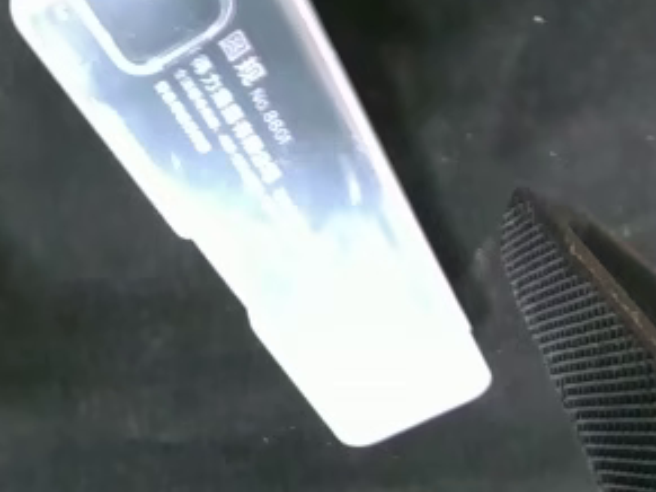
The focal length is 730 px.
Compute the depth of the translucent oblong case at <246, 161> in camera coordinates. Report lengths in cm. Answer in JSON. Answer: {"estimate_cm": 11.2}
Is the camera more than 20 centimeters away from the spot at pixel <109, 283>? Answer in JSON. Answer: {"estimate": false}
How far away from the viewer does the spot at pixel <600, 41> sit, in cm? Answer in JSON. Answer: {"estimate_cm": 13.2}
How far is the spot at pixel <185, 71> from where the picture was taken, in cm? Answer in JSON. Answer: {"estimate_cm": 10.1}
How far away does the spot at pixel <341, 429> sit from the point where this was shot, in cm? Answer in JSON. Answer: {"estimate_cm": 15.5}
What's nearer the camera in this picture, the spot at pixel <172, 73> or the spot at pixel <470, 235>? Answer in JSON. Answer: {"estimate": "spot at pixel <172, 73>"}
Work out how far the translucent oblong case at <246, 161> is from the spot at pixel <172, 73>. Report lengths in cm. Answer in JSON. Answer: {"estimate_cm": 1.8}
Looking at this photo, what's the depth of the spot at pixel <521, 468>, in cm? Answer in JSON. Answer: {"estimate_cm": 20.1}
